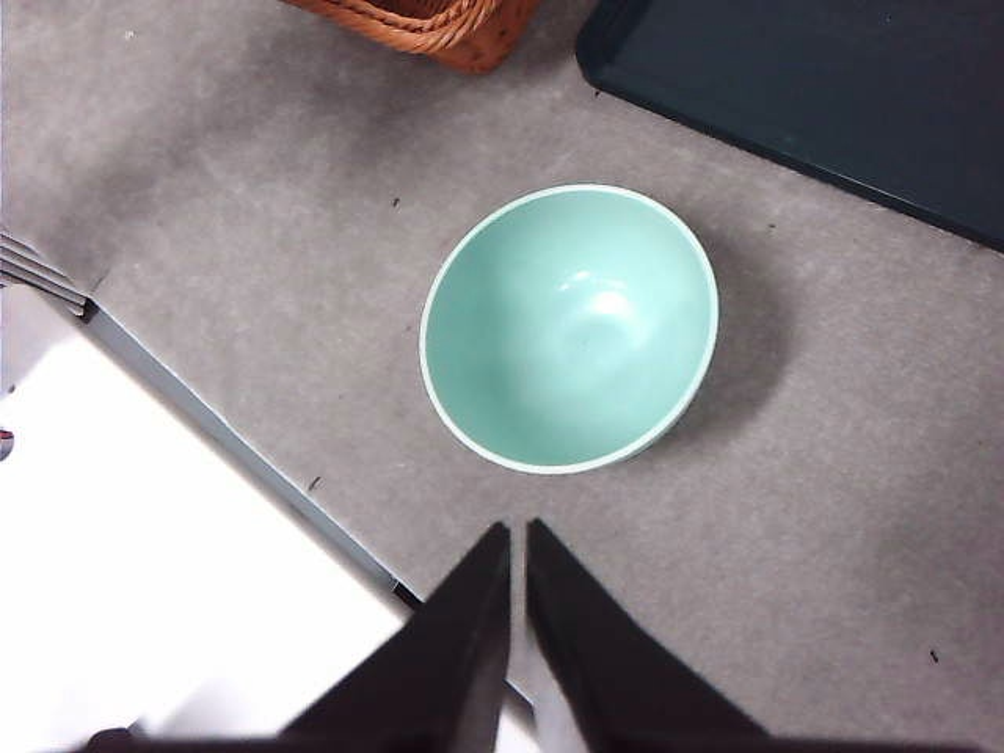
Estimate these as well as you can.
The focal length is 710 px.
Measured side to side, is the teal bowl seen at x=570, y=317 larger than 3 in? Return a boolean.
true
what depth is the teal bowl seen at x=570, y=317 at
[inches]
13.1
